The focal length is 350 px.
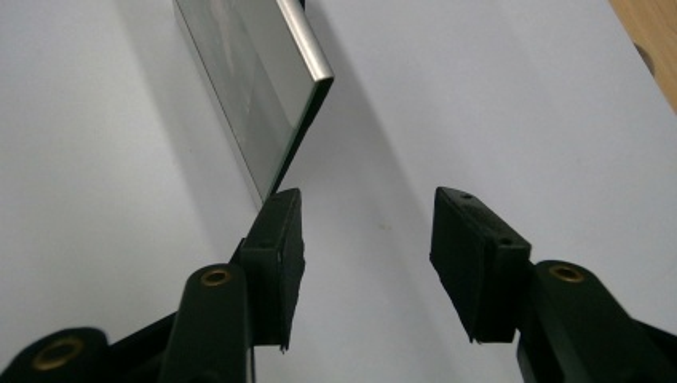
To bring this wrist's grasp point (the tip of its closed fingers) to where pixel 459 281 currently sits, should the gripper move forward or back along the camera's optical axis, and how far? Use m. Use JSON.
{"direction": "back", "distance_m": 0.029}

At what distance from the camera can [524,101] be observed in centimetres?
26.5

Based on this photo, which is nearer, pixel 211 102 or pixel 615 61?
pixel 211 102

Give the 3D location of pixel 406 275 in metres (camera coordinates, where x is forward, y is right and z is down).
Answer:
(0.234, 0.046, 0.057)

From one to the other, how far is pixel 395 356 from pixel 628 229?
198 millimetres

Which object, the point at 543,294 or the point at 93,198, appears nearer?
the point at 543,294

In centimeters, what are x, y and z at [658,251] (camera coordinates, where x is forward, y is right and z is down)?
(25.5, 23.7, 4.5)

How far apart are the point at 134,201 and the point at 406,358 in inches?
8.03

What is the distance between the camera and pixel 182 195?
0.23 m

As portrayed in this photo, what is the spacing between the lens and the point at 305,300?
0.23 meters

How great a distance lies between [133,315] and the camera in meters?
0.21

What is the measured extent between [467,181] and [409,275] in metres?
0.08

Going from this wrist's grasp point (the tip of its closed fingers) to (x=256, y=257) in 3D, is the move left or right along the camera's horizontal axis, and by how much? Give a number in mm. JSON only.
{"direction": "left", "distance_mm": 26}

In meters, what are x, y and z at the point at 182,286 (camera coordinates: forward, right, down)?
(0.219, -0.098, 0.060)

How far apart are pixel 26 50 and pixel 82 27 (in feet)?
0.12

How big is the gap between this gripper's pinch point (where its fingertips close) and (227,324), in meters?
0.06

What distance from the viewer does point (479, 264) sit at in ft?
0.24

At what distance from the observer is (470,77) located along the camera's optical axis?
263 mm

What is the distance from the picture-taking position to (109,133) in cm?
23.0

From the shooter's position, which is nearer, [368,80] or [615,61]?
[368,80]

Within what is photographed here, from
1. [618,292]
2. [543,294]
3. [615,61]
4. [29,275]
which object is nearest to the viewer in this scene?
[543,294]

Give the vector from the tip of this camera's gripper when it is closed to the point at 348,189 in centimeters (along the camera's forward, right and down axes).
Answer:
(12.7, -0.1, -0.8)

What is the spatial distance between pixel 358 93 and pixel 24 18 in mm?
235

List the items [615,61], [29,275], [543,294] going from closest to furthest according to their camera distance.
[543,294] < [29,275] < [615,61]

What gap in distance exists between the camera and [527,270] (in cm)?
7.0

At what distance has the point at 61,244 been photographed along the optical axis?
216 millimetres

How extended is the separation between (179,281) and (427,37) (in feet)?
0.81
